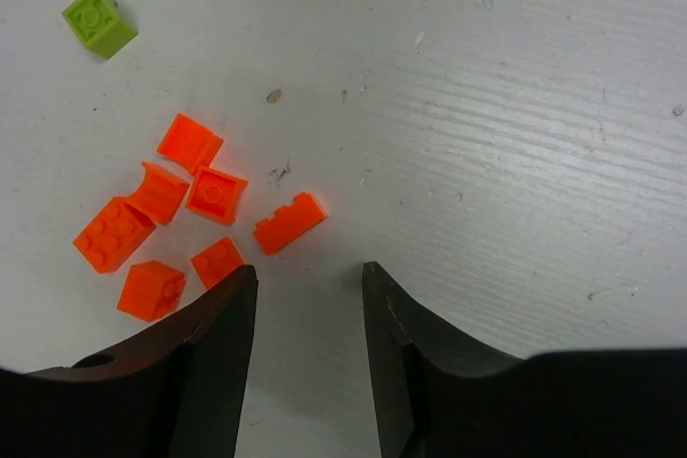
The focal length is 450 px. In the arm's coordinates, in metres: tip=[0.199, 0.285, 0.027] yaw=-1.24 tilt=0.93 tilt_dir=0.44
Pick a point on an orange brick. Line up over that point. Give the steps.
Orange brick: at (220, 260)
Spot straight below the gripper: (312, 272)
Offset right in the image ~ -0.031 m
Offset up in the image ~ 0.004 m
Image right, in the arm's axes = (cos(yaw), sin(yaw)) = (cos(-1.24), sin(-1.24)) = (0.325, -0.946)
Image up, in the arm's axes = (-sin(yaw), cos(yaw)) = (0.946, 0.325)
Move = offset right * image right + offset up * image up = -0.031 * (0.325, -0.946) + 0.004 * (0.946, 0.325) = (-0.006, 0.031) m
Goal = tip + move = (0.199, 0.285) + (-0.006, 0.031) = (0.193, 0.316) m
Length of the move = sqrt((-0.006)**2 + 0.031**2) = 0.032 m
Lined up to begin with (within 0.02 m)? 0.032 >= 0.02, so no
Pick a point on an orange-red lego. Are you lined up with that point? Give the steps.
Orange-red lego: at (293, 220)
Spot straight below the gripper: (312, 272)
Offset right in the image ~ -0.005 m
Offset up in the image ~ 0.017 m
Image right, in the arm's axes = (cos(yaw), sin(yaw)) = (cos(-1.24), sin(-1.24)) = (0.325, -0.946)
Image up, in the arm's axes = (-sin(yaw), cos(yaw)) = (0.946, 0.325)
Move = offset right * image right + offset up * image up = -0.005 * (0.325, -0.946) + 0.017 * (0.946, 0.325) = (0.014, 0.010) m
Goal = tip + move = (0.199, 0.285) + (0.014, 0.010) = (0.213, 0.295) m
Length of the move = sqrt(0.014**2 + 0.010**2) = 0.017 m
Lined up (within 0.02 m)? 0.017 < 0.02, so yes
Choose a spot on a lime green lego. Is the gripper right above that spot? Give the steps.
Lime green lego: at (92, 17)
Spot straight below the gripper: (312, 272)
Offset right in the image ~ -0.073 m
Offset up in the image ~ 0.089 m
Image right, in the arm's axes = (cos(yaw), sin(yaw)) = (cos(-1.24), sin(-1.24)) = (0.325, -0.946)
Image up, in the arm's axes = (-sin(yaw), cos(yaw)) = (0.946, 0.325)
Move = offset right * image right + offset up * image up = -0.073 * (0.325, -0.946) + 0.089 * (0.946, 0.325) = (0.060, 0.098) m
Goal = tip + move = (0.199, 0.285) + (0.060, 0.098) = (0.259, 0.383) m
Length of the move = sqrt(0.060**2 + 0.098**2) = 0.115 m
Lined up (within 0.02 m)? 0.115 >= 0.02, so no
